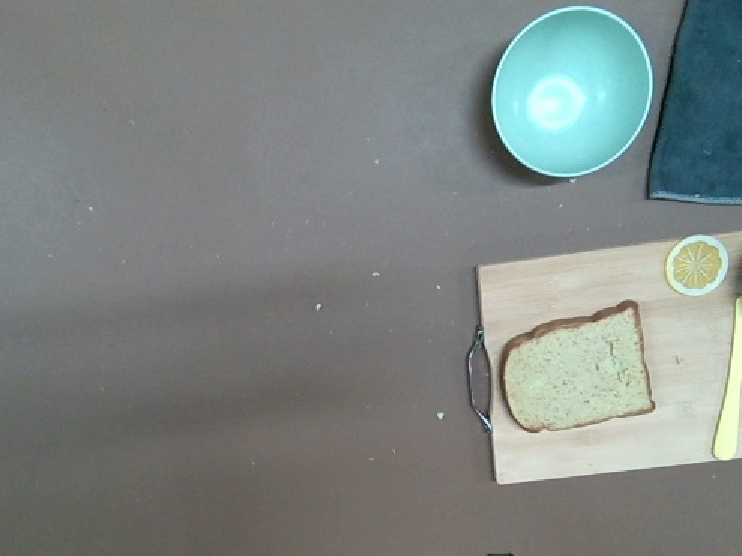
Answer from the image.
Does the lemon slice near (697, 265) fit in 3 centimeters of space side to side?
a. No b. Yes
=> a. No
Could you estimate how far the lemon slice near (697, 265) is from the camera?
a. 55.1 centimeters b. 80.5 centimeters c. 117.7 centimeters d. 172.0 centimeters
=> a. 55.1 centimeters
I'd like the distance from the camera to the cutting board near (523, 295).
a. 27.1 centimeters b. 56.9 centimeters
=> b. 56.9 centimeters
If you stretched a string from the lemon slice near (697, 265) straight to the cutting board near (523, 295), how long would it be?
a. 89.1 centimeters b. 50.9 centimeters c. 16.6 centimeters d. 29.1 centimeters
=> c. 16.6 centimeters
